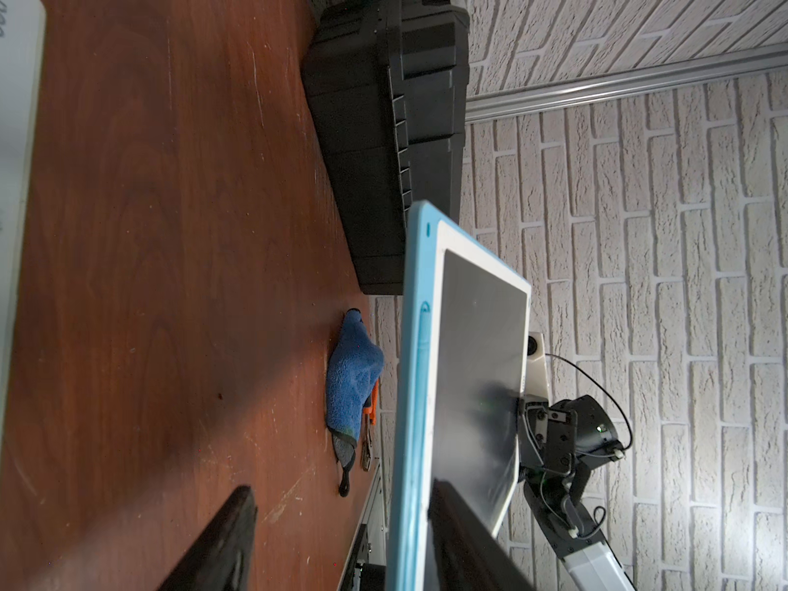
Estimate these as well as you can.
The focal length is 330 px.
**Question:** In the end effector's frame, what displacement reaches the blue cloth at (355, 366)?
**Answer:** right 0.5 in, down 6.8 in, forward 11.3 in

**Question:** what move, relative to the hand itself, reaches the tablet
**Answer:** right 1.7 in, up 0.2 in, forward 2.0 in

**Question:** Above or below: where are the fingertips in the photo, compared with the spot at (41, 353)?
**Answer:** below

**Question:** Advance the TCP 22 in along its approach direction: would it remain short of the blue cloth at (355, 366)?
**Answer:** no

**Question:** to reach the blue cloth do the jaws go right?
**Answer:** yes

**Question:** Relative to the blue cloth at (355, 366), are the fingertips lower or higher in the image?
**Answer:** lower

